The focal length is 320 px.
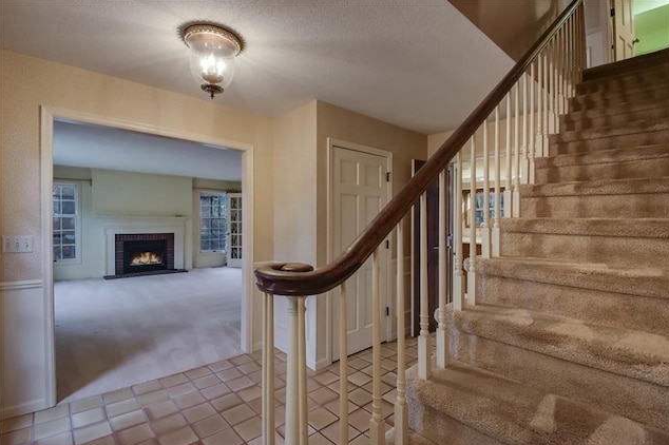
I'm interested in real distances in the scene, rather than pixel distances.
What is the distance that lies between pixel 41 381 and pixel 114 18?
228 cm

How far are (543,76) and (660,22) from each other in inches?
178

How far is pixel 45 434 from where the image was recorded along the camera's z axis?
5.99 ft

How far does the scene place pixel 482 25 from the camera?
180cm

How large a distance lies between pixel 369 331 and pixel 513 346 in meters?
2.03

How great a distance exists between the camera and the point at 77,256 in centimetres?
648

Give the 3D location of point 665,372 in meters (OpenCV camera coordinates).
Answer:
(0.97, 0.44, 0.92)

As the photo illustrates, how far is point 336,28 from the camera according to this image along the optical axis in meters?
1.74

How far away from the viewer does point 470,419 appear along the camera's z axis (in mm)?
1043

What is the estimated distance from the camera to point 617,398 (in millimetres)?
1017

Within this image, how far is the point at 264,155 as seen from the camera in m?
3.13

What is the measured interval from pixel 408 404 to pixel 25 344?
7.87ft

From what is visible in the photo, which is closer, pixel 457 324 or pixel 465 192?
pixel 457 324

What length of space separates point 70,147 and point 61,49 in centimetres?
357

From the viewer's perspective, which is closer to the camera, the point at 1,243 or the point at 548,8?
the point at 1,243

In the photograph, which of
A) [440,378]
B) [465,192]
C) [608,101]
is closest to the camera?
[440,378]

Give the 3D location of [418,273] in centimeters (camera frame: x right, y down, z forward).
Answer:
(90, 55, 338)

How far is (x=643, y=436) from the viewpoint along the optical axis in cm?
90

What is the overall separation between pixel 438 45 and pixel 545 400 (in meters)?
1.86

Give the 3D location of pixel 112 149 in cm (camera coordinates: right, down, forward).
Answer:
(-339, -112, 481)

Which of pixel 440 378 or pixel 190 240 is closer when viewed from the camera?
pixel 440 378

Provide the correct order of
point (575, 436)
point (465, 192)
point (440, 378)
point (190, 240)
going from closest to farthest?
1. point (575, 436)
2. point (440, 378)
3. point (465, 192)
4. point (190, 240)

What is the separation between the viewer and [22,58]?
200 cm
